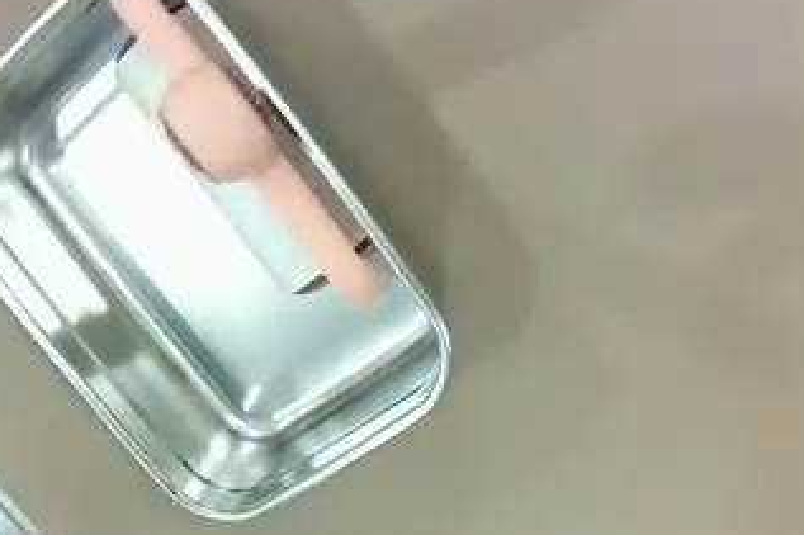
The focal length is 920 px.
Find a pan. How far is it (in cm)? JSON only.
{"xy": [188, 302], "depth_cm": 36.9}
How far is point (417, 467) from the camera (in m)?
0.38
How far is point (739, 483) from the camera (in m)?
0.36
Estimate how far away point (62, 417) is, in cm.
40.3
